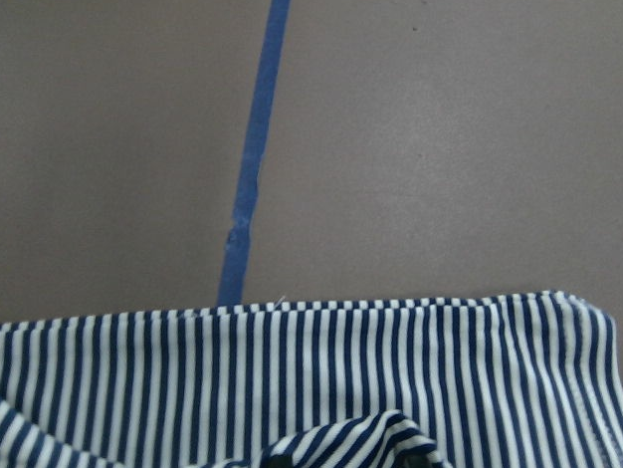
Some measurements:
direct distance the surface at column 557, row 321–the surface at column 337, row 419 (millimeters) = 99
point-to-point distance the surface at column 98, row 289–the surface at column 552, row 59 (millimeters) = 257
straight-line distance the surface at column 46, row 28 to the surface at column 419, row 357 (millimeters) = 235
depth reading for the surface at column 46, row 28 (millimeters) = 226
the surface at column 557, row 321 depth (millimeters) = 189
